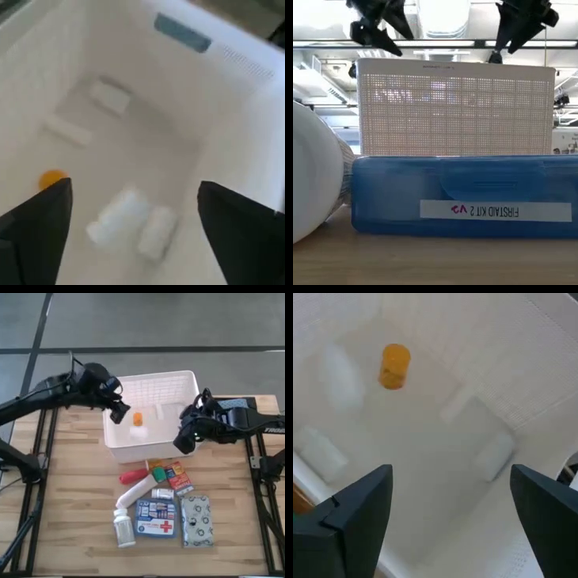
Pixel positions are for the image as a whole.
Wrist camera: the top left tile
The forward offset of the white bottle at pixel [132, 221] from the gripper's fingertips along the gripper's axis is 23 centimeters.
